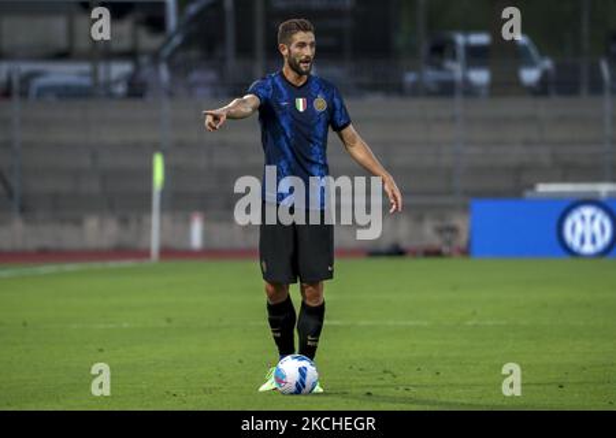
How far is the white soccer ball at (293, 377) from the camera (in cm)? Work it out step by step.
Edge pixels: (273, 374), (318, 374)
Actual span ≈ 29.5 cm
Span in the image = 318 − 273 = 45 px
Focal length ≈ 1770 px
Depth = focal length × actual span / span in the image = 1770 × 29.5 / 45 = 1160.3 cm
